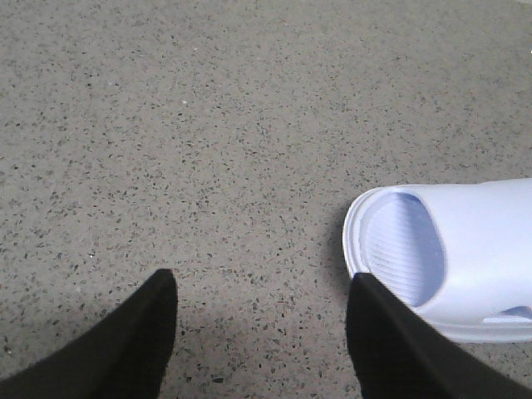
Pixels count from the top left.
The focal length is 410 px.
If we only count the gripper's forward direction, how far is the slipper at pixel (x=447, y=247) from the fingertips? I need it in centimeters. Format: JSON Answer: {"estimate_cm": 9.5}
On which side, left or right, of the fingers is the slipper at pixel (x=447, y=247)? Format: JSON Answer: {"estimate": "right"}
